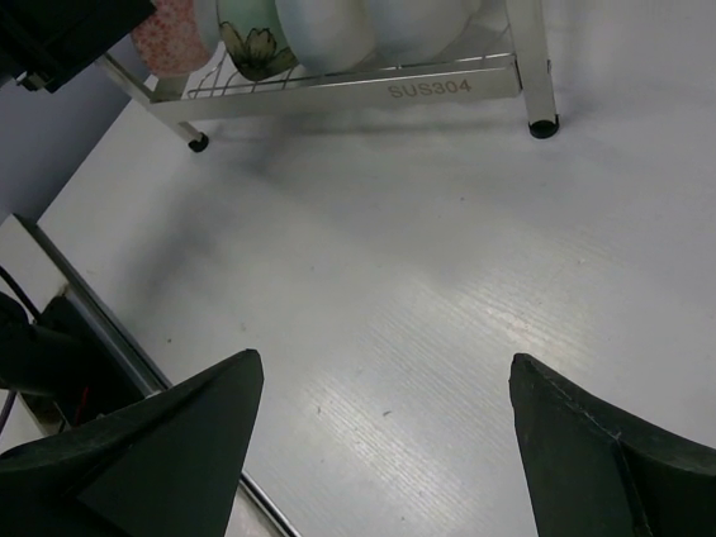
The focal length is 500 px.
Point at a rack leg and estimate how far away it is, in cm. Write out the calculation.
Pixel: (540, 95)
Opposite edges: (518, 70), (550, 66)
Apparent size = sqrt((550 - 518)^2 + (70 - 66)^2) = 32 px
Real size: about 2.1 cm
Distance from the camera = focal length * real size / apparent size = 500 * 2.1 / 32 = 32.8 cm
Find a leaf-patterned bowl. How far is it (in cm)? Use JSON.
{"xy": [254, 37], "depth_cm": 40.9}
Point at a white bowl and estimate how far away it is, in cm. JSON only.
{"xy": [330, 32], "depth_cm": 38.1}
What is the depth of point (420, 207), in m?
0.42
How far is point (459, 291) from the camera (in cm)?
37.9
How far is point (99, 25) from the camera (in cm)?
35.4
